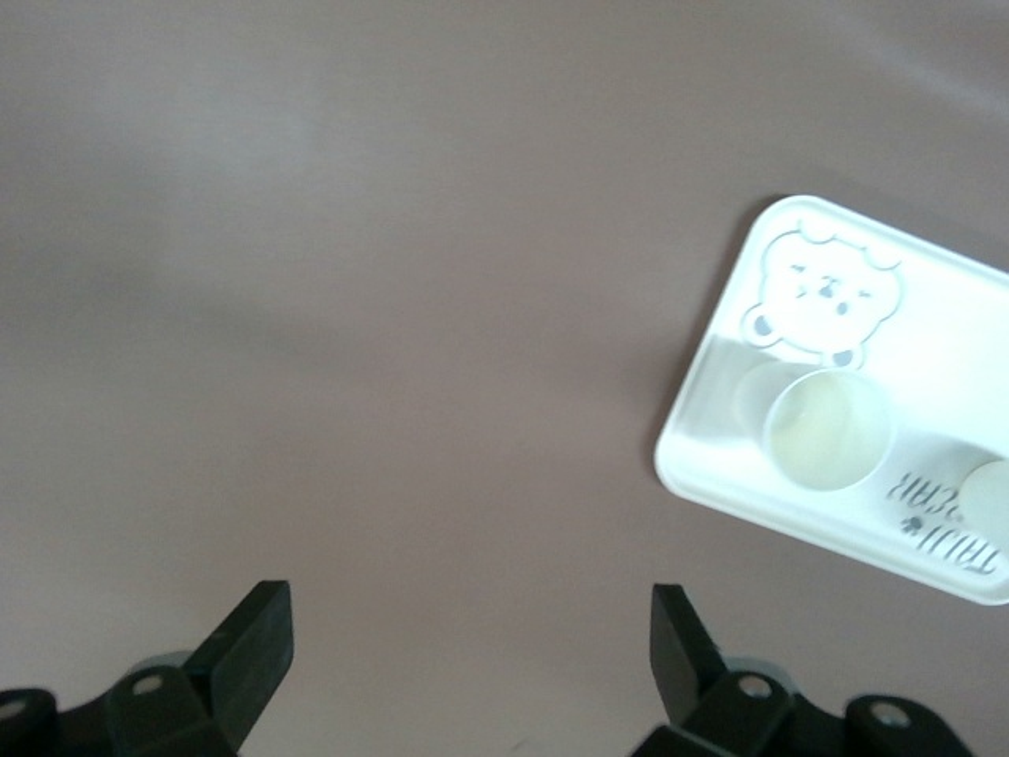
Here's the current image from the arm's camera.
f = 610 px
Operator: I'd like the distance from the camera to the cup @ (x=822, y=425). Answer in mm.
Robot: 428 millimetres
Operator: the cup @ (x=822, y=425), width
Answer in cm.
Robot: 9.7 centimetres
